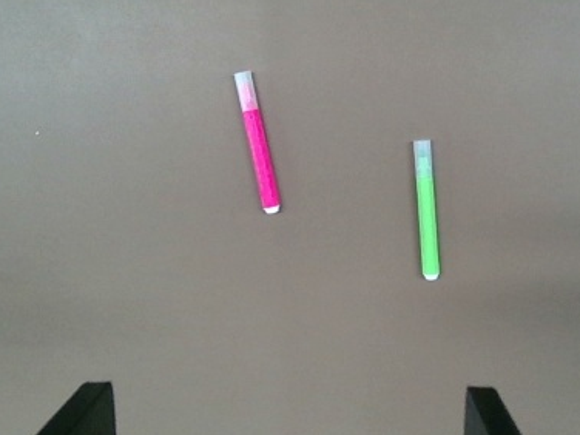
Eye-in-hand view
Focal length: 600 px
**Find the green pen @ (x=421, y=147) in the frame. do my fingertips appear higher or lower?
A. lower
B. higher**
A.

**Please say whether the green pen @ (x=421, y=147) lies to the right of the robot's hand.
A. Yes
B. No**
A.

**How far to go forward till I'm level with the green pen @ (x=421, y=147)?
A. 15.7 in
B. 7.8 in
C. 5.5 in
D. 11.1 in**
A.

